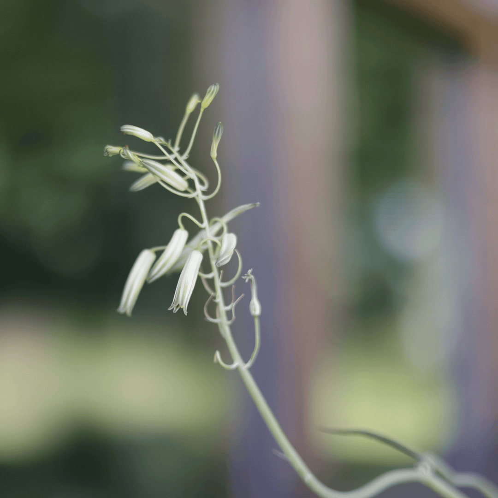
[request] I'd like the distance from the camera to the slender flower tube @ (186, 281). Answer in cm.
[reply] 14.9 centimeters
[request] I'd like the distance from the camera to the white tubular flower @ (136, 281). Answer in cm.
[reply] 16.6 centimeters
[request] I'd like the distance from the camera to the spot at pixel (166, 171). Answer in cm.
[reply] 14.4 centimeters
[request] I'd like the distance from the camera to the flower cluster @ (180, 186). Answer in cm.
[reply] 15.1 centimeters
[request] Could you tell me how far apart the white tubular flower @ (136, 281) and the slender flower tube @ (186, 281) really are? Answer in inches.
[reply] 0.9 inches
